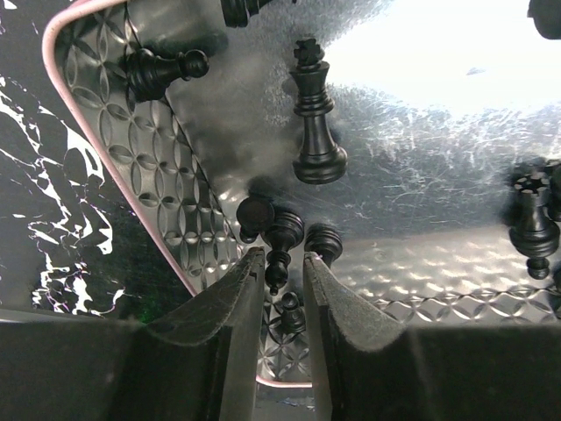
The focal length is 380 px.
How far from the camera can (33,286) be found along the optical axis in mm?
239

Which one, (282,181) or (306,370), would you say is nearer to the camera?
(282,181)

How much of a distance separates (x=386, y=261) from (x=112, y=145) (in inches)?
5.19

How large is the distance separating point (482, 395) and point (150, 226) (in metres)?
0.10

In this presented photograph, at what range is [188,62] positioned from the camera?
11.7cm

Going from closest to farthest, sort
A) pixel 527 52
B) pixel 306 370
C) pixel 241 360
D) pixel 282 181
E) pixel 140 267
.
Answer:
1. pixel 241 360
2. pixel 527 52
3. pixel 282 181
4. pixel 306 370
5. pixel 140 267

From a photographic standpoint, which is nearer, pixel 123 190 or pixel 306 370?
pixel 123 190

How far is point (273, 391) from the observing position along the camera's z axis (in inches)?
12.16

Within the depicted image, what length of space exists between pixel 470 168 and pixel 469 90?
0.03m

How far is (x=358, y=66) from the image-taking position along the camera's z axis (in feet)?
0.40

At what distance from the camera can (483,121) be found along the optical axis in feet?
0.43

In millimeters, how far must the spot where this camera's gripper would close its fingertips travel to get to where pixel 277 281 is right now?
10

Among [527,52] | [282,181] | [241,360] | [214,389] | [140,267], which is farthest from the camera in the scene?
[140,267]

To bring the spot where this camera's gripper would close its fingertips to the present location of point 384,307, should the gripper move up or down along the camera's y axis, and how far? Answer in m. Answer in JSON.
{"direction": "down", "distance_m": 0.032}

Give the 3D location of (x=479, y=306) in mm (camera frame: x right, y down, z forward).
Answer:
(100, 48, 186)

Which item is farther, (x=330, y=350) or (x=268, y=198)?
(x=268, y=198)

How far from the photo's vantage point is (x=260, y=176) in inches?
6.17

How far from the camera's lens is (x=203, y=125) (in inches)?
5.65

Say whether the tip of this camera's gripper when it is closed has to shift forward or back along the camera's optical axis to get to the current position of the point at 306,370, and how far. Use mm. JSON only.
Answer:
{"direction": "forward", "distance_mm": 34}

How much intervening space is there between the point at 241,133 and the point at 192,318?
0.270 feet

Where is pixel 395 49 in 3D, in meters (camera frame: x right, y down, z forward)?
(0.036, -0.050, 0.118)

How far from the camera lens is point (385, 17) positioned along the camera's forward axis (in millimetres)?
113

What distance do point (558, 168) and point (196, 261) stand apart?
13.8cm

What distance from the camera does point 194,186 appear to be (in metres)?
0.15

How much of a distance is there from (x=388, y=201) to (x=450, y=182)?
0.083 feet

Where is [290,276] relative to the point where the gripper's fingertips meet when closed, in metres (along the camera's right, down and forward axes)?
(0.005, 0.015, 0.046)

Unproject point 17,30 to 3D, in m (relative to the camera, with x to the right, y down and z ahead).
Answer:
(-0.091, -0.062, 0.132)
